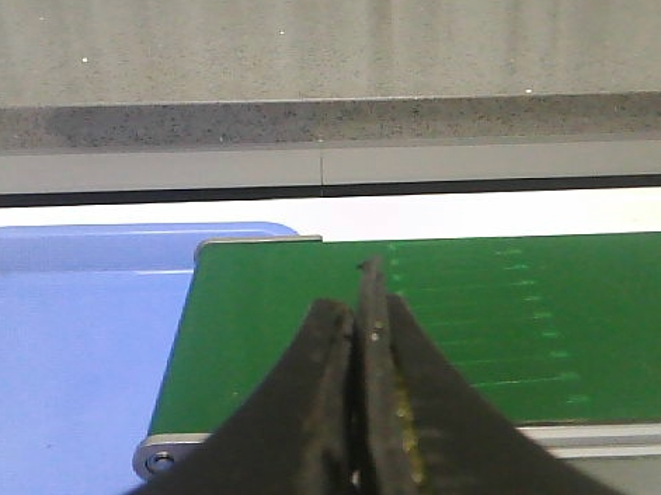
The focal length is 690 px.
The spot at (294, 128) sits 57.5 centimeters from the camera.
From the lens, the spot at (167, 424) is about 32.1 centimeters away.
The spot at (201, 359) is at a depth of 35.5 centimeters.
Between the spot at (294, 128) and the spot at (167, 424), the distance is 31.4 centimeters.
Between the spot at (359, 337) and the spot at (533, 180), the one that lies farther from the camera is the spot at (533, 180).
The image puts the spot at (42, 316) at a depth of 48.6 centimeters.
